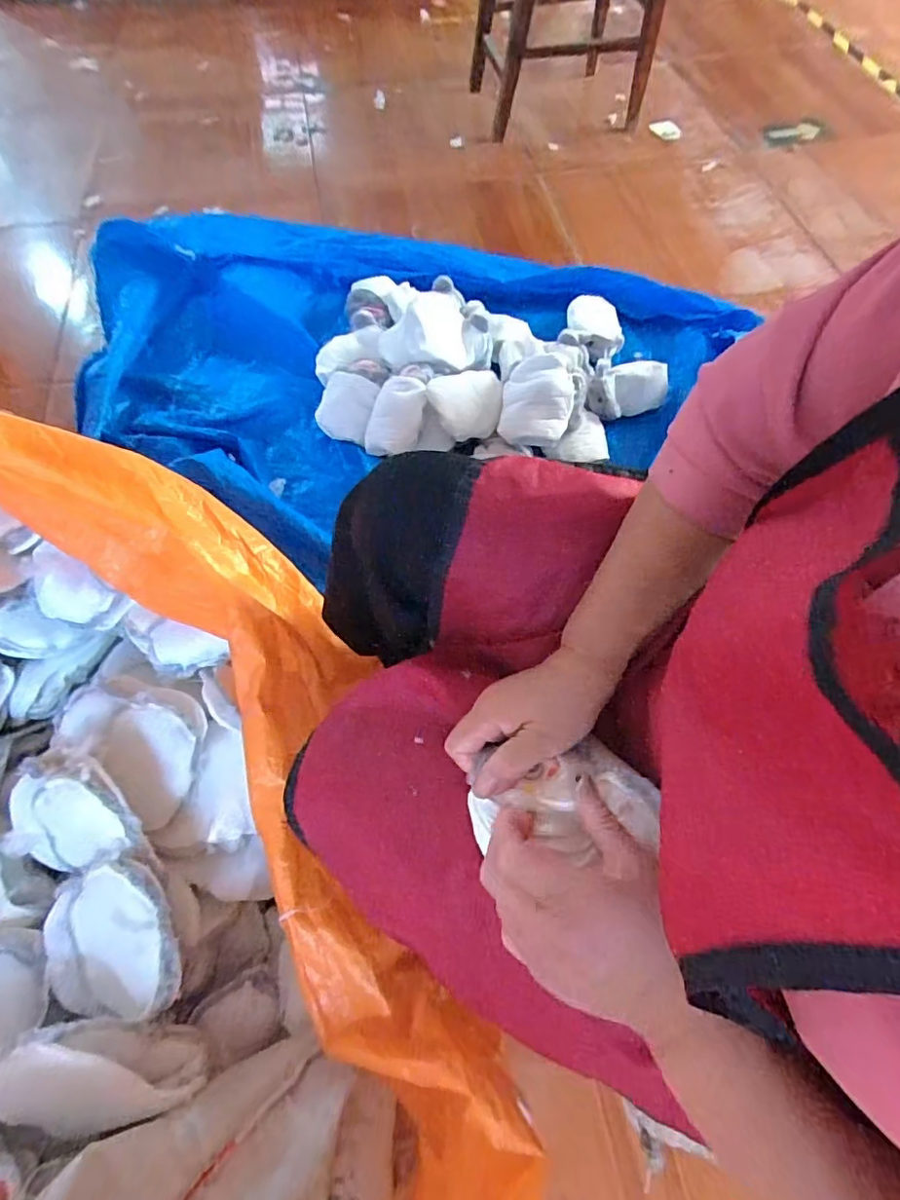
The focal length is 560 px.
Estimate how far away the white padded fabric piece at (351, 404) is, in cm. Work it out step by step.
Edge pixels: (357, 373), (338, 441)
True size ~ 13.4 cm
Size in pixels = sqrt((357 - 338)**2 + (441 - 373)**2) = 71 px
Distance from the camera = focal length * true size / size in pixels = 560 * 13.4 / 71 = 105.7 cm
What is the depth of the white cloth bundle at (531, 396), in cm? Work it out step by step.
Edge pixels: (545, 352), (546, 452)
True size ~ 17.5 cm
Size in pixels = sqrt((546 - 545)**2 + (452 - 352)**2) = 100 px
Distance from the camera = focal length * true size / size in pixels = 560 * 17.5 / 100 = 98.0 cm
